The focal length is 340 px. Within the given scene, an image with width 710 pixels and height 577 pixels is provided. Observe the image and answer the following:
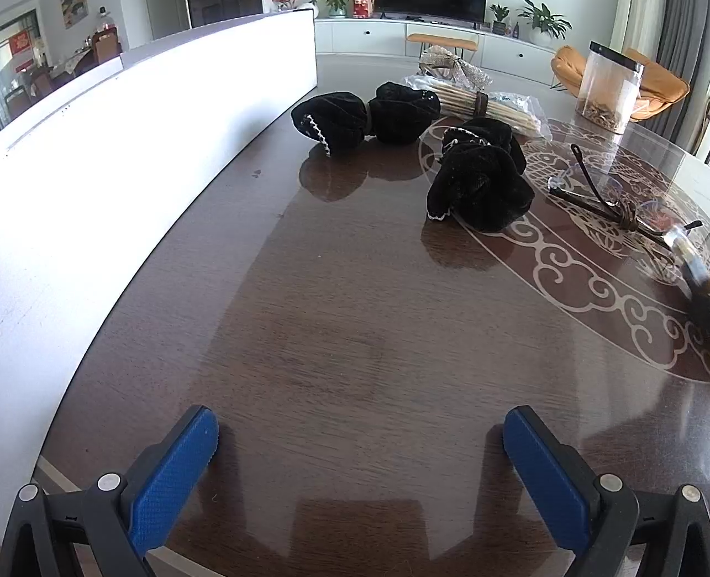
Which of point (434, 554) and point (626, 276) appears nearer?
point (434, 554)

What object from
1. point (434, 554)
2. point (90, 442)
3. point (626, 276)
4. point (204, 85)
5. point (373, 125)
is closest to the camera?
point (434, 554)

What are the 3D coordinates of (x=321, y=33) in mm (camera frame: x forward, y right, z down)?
(2212, -272, -2092)

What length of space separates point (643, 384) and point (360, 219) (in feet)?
0.566

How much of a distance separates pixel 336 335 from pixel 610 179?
27.3 centimetres

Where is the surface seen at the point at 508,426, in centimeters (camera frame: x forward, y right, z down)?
(10.3, 5.4, 4.7)

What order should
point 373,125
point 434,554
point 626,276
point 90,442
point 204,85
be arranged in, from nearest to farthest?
point 434,554, point 90,442, point 626,276, point 204,85, point 373,125

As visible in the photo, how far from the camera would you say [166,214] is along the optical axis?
188 millimetres

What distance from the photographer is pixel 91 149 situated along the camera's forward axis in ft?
0.407

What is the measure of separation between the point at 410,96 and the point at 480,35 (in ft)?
8.416

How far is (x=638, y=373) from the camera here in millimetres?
117

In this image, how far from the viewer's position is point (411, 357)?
0.431ft

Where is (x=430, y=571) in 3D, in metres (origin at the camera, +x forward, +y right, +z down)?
(0.079, 0.024, 0.089)

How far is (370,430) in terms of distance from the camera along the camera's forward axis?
0.113 m

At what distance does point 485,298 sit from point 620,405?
3.21 inches

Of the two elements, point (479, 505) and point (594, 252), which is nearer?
point (479, 505)

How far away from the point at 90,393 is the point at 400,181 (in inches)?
8.45

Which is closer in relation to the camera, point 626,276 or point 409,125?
point 626,276

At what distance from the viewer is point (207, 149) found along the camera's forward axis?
0.215 m

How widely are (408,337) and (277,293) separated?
62 millimetres

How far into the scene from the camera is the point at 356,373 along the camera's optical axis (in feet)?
0.419

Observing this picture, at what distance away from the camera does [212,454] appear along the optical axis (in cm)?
10.2

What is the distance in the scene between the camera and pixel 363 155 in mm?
236
